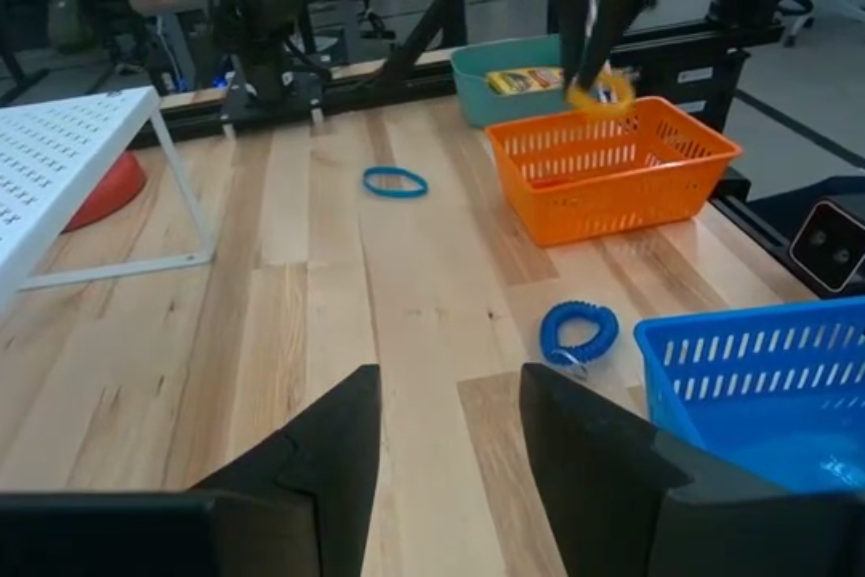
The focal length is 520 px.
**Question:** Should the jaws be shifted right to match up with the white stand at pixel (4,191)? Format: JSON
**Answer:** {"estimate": false}

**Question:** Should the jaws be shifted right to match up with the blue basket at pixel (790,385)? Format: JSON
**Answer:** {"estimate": true}

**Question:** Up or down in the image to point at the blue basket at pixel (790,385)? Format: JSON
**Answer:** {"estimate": "down"}

